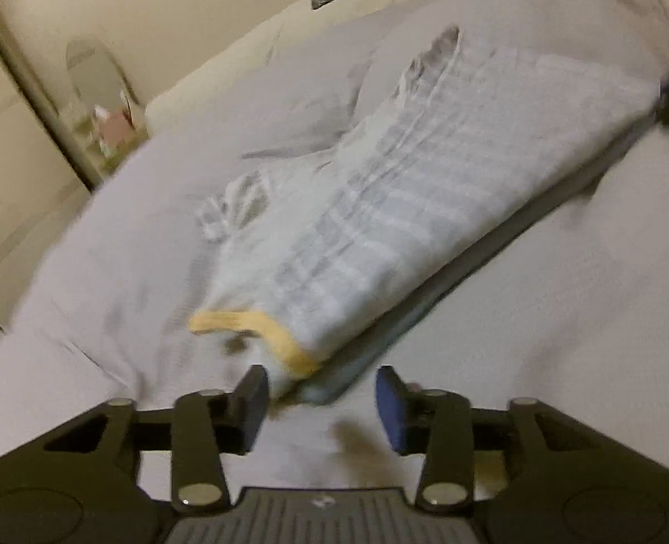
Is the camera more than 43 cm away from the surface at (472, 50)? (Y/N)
N

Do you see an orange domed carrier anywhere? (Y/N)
N

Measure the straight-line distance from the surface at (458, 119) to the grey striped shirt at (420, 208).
approx. 9.8 cm

